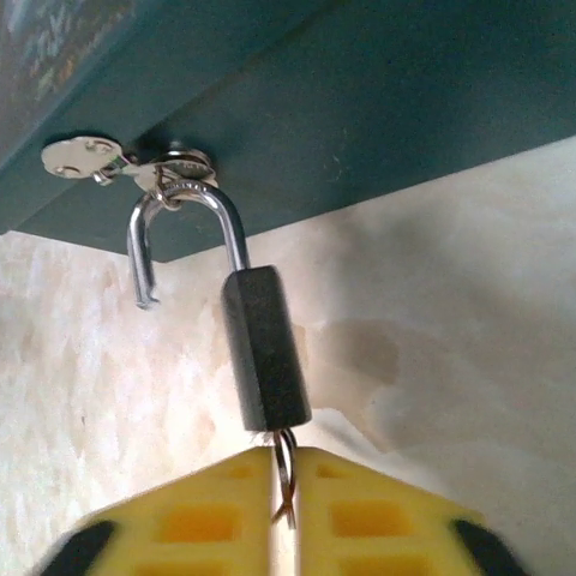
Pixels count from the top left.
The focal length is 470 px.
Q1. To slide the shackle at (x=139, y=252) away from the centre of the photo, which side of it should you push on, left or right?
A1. right

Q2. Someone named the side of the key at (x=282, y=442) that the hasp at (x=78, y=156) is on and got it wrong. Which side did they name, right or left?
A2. right

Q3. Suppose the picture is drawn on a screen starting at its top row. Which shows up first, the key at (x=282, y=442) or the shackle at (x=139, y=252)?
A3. the shackle

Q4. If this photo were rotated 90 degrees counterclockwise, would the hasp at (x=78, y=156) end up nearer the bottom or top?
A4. bottom

